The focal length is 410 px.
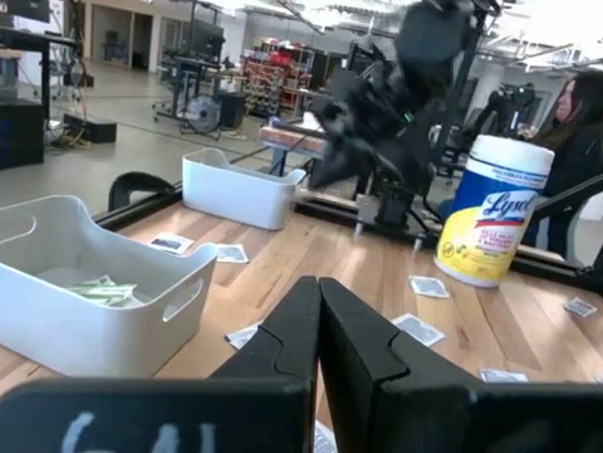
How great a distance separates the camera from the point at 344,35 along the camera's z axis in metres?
4.24

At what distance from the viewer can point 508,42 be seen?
4107 mm

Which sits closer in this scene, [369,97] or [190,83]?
[369,97]

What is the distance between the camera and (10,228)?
0.37 m

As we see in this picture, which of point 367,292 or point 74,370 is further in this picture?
point 367,292

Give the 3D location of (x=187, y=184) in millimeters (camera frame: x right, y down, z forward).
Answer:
(-189, -70, 670)

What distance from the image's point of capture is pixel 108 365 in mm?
278

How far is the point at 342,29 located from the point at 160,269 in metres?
4.38

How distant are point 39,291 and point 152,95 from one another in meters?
5.08

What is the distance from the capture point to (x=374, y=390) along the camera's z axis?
61 mm

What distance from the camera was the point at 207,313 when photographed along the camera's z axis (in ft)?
1.36

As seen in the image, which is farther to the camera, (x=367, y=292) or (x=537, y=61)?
(x=537, y=61)

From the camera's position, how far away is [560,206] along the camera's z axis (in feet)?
2.30

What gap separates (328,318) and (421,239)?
682 millimetres

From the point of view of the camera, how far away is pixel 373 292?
1.746 feet

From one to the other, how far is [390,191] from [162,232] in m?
0.41

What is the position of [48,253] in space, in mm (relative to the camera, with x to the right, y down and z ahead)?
(-261, 28, 406)
